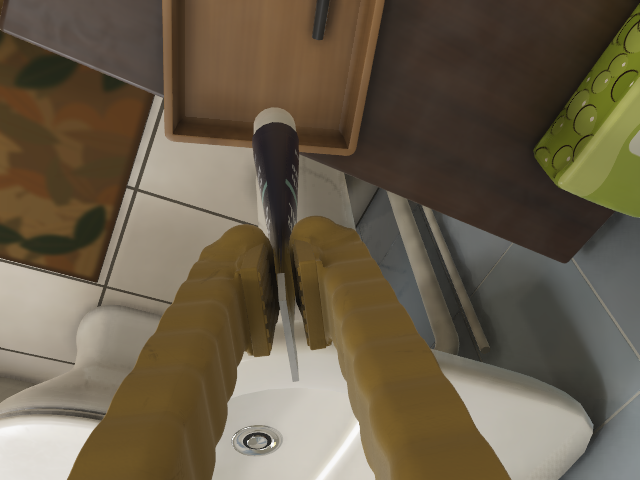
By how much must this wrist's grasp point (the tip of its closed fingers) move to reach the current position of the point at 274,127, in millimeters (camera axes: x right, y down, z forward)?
(-10, -73, 81)

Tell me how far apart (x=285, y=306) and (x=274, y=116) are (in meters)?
0.159

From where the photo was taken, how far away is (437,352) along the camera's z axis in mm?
573

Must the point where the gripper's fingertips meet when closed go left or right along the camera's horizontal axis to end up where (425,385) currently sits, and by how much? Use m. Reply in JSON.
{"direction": "right", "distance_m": 0.035}

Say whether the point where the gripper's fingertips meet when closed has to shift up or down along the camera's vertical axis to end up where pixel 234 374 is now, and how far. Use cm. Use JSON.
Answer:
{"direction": "down", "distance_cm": 2.6}

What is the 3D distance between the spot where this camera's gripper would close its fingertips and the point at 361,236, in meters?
1.167

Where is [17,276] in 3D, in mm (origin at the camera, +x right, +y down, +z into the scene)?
(-731, 88, 1438)

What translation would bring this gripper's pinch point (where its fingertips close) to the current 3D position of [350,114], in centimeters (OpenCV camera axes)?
(4.1, -12.6, 30.0)

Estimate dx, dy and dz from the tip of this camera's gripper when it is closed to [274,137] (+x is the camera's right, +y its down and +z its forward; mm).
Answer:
(-9, -66, 70)

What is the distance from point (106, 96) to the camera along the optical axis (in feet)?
3.887

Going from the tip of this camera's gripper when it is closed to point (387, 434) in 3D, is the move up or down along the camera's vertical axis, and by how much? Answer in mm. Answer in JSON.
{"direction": "down", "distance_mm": 22}

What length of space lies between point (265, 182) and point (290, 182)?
0.011 m

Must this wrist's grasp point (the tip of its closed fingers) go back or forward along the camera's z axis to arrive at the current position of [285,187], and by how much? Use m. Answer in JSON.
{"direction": "forward", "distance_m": 0.030}

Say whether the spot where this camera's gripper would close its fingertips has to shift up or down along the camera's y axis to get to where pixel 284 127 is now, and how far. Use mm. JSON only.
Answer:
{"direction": "up", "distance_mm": 73}

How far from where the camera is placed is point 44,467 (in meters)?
1.216

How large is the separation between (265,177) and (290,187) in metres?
0.013

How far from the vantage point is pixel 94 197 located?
1320 mm

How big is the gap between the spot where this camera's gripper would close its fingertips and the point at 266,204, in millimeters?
39

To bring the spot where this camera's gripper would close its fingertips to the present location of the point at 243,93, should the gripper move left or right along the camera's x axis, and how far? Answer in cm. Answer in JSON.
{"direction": "left", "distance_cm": 5.3}

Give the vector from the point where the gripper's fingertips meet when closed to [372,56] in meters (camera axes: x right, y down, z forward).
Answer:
(0.057, -0.165, 0.258)
